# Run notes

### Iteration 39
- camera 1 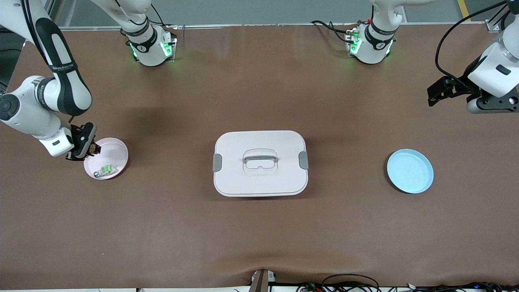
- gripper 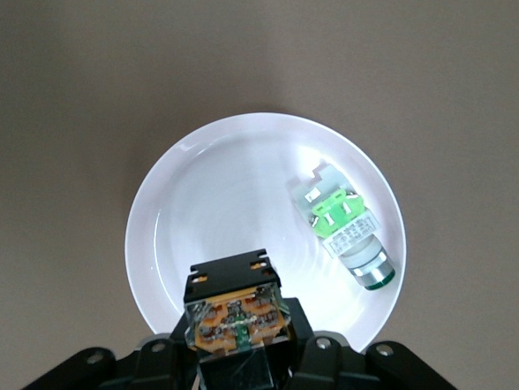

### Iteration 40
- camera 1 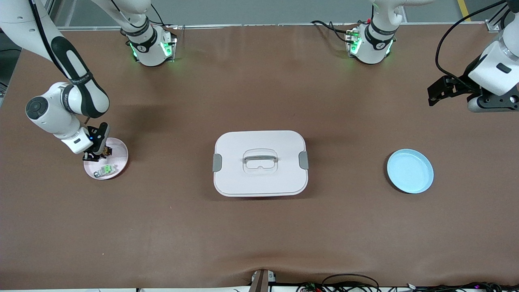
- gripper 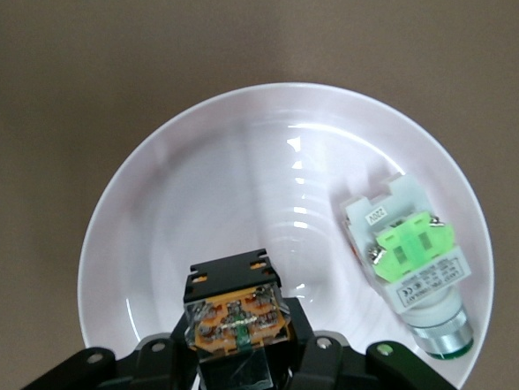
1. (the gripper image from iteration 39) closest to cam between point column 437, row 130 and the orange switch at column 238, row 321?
The orange switch at column 238, row 321
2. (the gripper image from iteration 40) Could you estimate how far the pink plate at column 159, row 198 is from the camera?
~0.156 m
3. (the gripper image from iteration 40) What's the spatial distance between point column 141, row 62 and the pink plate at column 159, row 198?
~0.062 m
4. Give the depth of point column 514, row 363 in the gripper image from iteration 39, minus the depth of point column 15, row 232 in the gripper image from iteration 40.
0.085 m
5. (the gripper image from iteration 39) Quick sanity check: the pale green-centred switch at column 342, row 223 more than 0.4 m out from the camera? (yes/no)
No
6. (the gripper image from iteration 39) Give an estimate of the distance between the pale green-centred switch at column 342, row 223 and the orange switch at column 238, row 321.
~0.109 m
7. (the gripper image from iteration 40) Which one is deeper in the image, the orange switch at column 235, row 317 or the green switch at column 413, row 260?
The green switch
